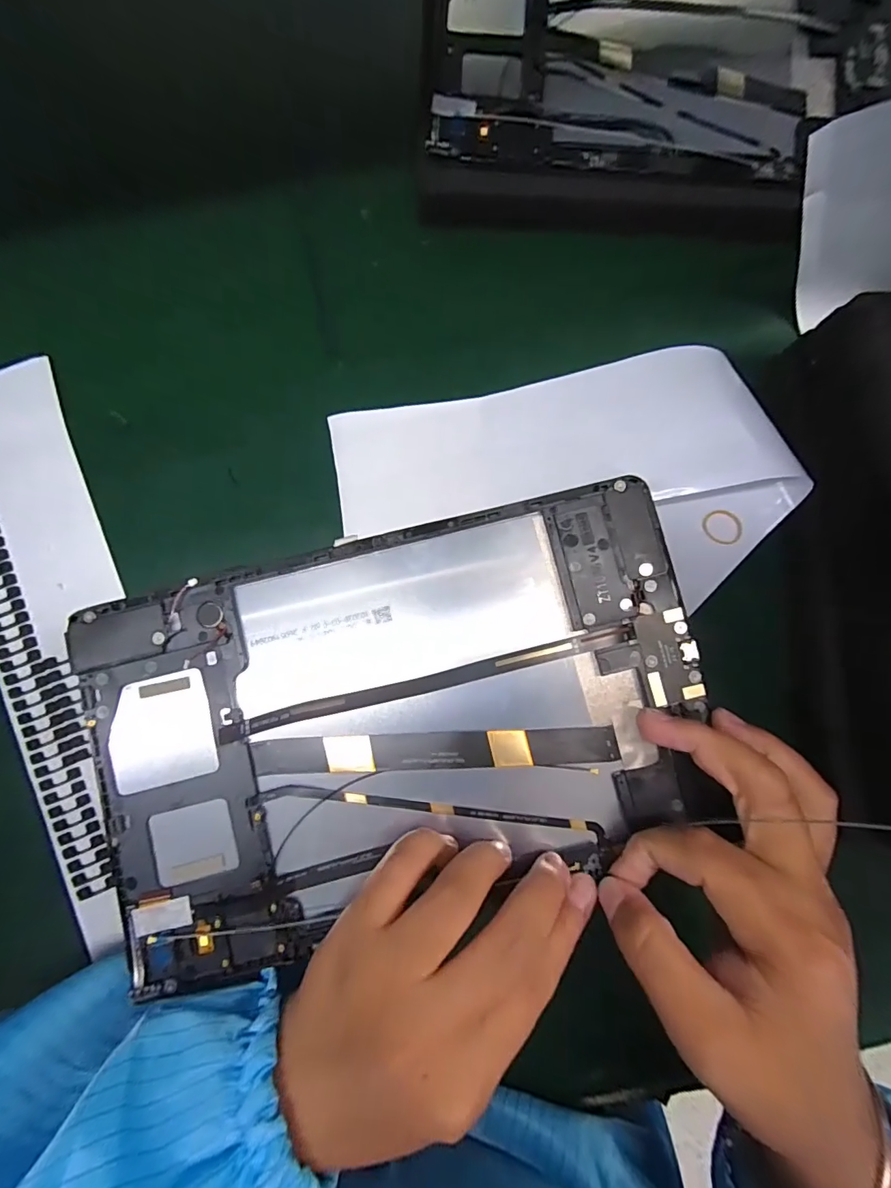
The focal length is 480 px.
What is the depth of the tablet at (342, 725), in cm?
19.0
